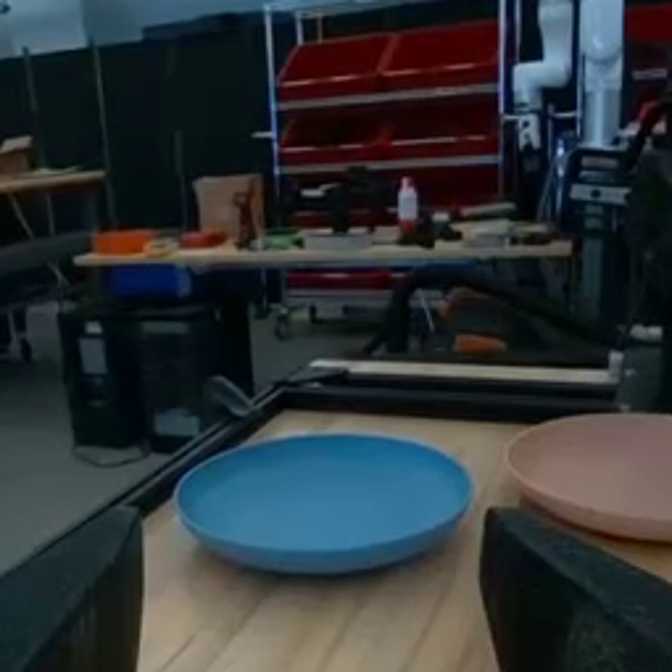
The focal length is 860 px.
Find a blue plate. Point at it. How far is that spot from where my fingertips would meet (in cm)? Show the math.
Where the fingertips would meet: pixel (329, 555), depth ≈ 11.0 cm
Blue plate: pixel (322, 496), depth ≈ 62.1 cm
Forward = object depth - fingertip depth = 62.1 - 11.0 = 51.1 cm
Right of the fingertips ≈ 4.3 cm
Down from the fingertips ≈ 4.7 cm
Straight-line distance = √(forward² + right² + down²) = √(51.1² + 4.3² + 4.7²) = 51.5 cm
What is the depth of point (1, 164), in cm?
416.1
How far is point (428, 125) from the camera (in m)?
3.570
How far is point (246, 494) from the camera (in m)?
0.620
